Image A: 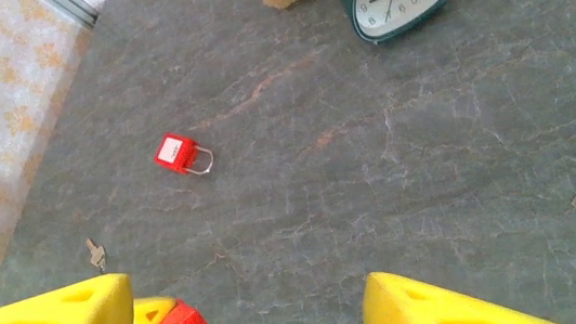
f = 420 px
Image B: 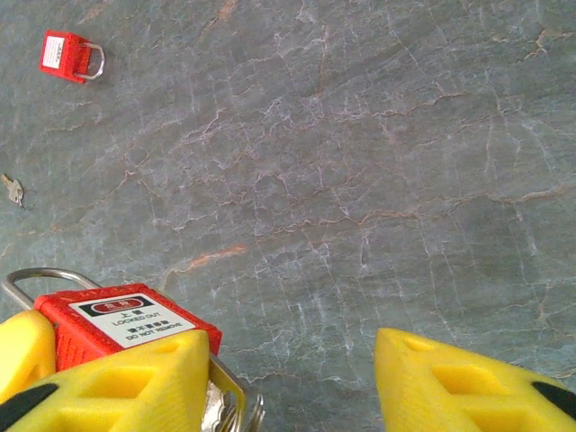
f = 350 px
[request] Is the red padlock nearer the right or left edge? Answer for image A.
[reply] Left.
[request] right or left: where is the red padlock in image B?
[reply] Left.
